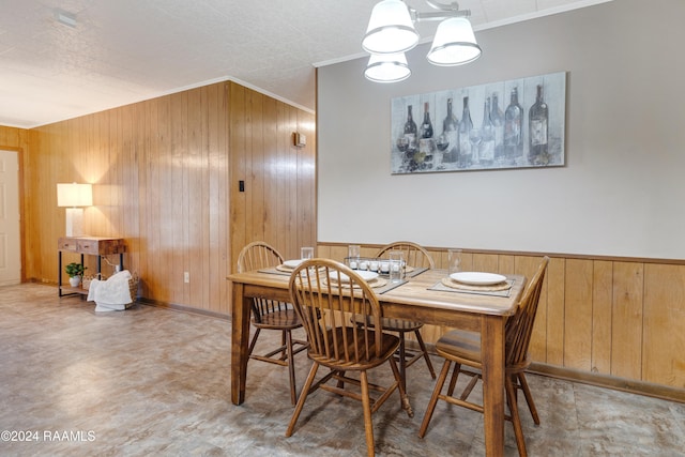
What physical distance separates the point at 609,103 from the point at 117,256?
5.06 m

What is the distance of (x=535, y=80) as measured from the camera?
2.40 m

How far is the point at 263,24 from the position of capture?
2.58 m

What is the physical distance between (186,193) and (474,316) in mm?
3365

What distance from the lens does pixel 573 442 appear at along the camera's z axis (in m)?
1.73

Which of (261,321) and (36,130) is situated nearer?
(261,321)

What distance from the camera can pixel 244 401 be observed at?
6.84 feet

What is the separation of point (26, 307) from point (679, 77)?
6.00 metres

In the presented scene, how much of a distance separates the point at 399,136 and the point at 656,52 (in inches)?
61.6

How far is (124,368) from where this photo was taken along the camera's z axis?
2525mm

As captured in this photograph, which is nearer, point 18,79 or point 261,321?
point 261,321

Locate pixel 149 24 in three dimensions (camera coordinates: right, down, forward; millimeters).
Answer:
(-1332, -1410, 2584)

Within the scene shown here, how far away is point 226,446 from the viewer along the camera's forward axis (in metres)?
1.69

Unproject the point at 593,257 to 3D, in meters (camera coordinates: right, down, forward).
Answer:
(1.54, 0.18, 2.30)

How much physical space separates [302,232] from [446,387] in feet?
9.44

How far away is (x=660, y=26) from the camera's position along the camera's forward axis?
2129mm

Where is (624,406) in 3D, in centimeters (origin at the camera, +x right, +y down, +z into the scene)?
(156, 98, 207)

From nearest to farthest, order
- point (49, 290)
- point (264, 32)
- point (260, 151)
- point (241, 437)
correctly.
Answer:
point (241, 437)
point (264, 32)
point (260, 151)
point (49, 290)

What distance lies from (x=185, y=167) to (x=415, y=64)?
2.54 meters

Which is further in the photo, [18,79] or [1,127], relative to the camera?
[1,127]

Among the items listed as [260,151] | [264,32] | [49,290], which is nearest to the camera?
[264,32]

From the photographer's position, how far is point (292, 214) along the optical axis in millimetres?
4551

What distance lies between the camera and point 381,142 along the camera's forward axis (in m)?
2.97
